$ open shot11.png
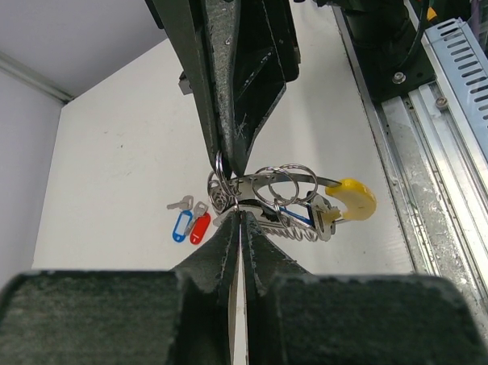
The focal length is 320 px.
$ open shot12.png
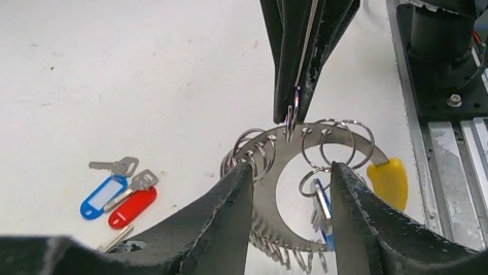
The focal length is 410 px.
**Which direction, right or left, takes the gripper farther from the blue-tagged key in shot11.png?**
right

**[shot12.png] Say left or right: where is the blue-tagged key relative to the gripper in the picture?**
left

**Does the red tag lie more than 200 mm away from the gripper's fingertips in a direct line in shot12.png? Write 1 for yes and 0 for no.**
1

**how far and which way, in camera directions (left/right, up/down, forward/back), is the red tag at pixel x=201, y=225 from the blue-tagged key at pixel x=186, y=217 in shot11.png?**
26 mm to the right, 9 mm down, 20 mm back

